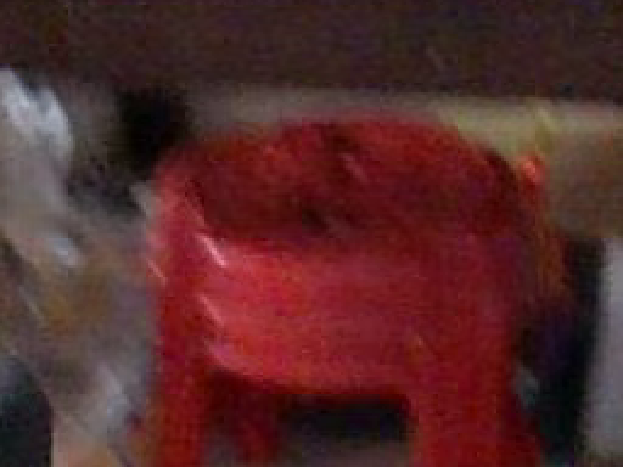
**Range to the point at <217, 193>, in mm? No need to be exact. Answer in JSON.**
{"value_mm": 801}

**Give me the depth of the point at <64, 20>. (in mm) No need to be exact. Answer in JSON.**
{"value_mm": 531}

**From where this photo was taken, how far away is the point at <42, 259>, in mm? No need to be exact. Answer in JSON.**
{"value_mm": 969}

